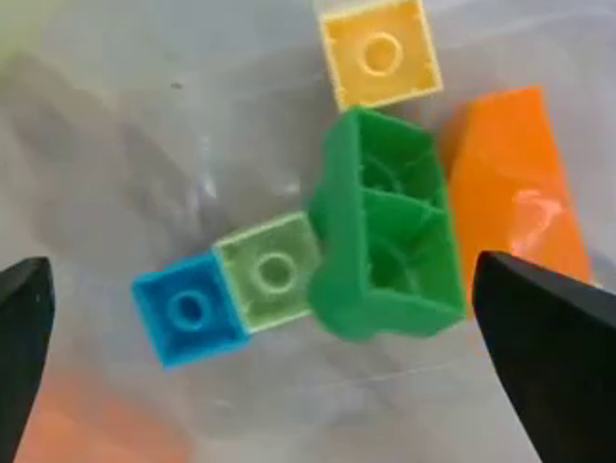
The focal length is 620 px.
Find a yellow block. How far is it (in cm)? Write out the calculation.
Location: (381, 55)
Endpoints: (330, 66), (431, 40)
Size in the image = √((431 − 330)² + (66 − 40)²) = 104 px
Physical size ≈ 3.2 cm
Distance from the camera = focal length × physical size ÷ size in the image = 620 × 3.2 ÷ 104 = 19.1 cm
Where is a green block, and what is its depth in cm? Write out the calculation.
Location: (402, 255)
Endpoints: (372, 111), (389, 330)
Size in the image = √((389 − 372)² + (330 − 111)²) = 220 px
Physical size ≈ 6.6 cm
Distance from the camera = focal length × physical size ÷ size in the image = 620 × 6.6 ÷ 220 = 18.6 cm
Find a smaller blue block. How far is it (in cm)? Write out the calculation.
Location: (188, 312)
Endpoints: (170, 266), (207, 356)
Size in the image = √((207 − 170)² + (356 − 266)²) = 97 px
Physical size ≈ 3.2 cm
Distance from the camera = focal length × physical size ÷ size in the image = 620 × 3.2 ÷ 97 = 20.5 cm
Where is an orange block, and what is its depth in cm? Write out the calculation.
Location: (508, 194)
Endpoints: (451, 205), (565, 183)
Size in the image = √((565 − 451)² + (205 − 183)²) = 116 px
Physical size ≈ 3.2 cm
Distance from the camera = focal length × physical size ÷ size in the image = 620 × 3.2 ÷ 116 = 17.1 cm
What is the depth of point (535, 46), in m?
0.21
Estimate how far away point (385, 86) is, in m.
0.19
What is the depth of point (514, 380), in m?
0.10
